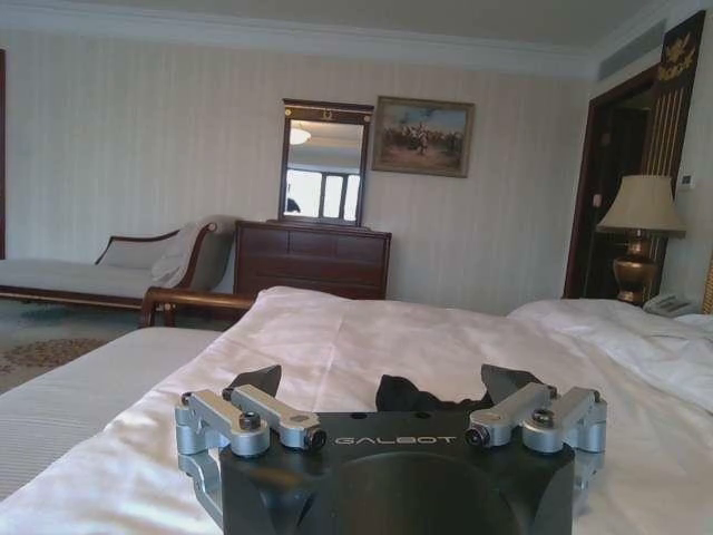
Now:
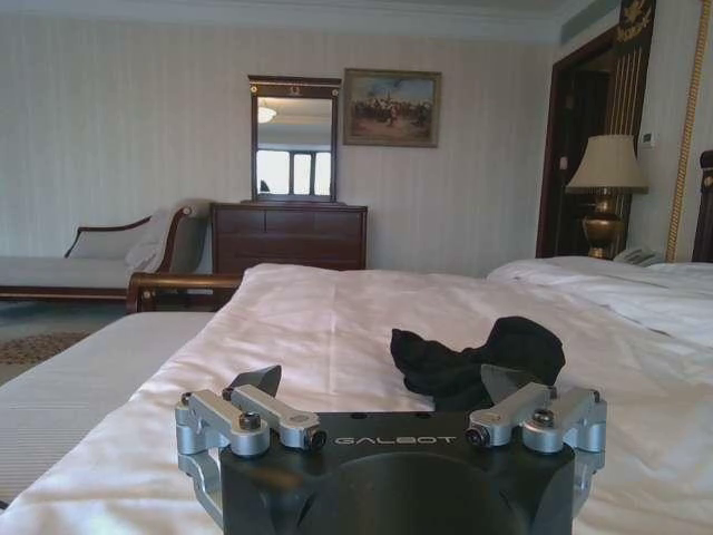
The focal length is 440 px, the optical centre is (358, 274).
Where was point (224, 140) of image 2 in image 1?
[255, 160]
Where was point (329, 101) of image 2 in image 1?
[360, 127]
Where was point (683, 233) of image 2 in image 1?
out of view
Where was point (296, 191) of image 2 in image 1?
[326, 212]
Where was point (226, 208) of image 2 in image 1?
[251, 227]
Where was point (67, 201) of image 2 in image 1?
[102, 210]
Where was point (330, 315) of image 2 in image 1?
[330, 350]
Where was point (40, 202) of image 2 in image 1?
[78, 210]
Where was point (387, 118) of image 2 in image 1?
[417, 146]
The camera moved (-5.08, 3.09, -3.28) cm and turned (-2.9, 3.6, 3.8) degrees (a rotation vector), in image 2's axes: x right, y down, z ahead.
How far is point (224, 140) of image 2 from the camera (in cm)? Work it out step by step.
Match in image 1: (255, 160)
Lens distortion: small
Without the rotation = (255, 160) rotated by (2.9, -3.6, -3.8) degrees = (215, 142)
Shift in x = 215 − 224 = -9 px, too small to triangulate
Depth by eye ≈ 359.9 cm
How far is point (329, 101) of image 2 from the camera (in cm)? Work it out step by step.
Match in image 1: (360, 127)
Lens distortion: small
Without the rotation = (360, 127) rotated by (2.9, -3.6, -3.8) degrees = (321, 103)
Shift in x = 321 − 329 = -8 px, too small to triangulate
Depth by eye ≈ 357.3 cm
